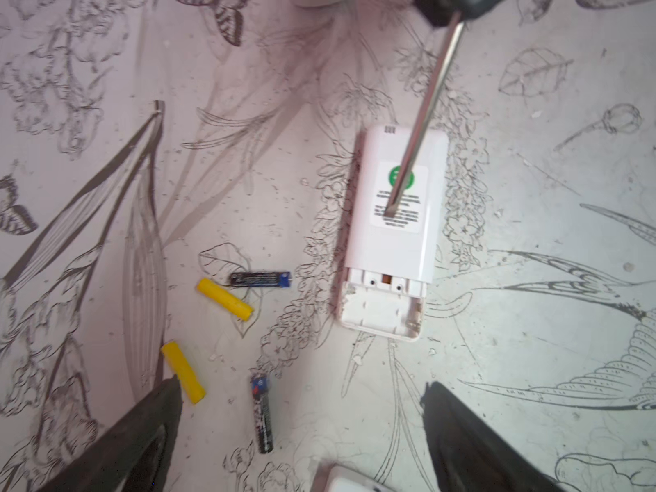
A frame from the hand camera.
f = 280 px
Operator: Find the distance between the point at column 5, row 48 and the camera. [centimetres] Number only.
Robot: 23.4
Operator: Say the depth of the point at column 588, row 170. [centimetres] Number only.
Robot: 19.7
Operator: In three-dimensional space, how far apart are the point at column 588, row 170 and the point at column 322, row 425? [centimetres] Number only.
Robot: 23.1
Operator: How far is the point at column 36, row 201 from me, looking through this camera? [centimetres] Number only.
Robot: 21.1
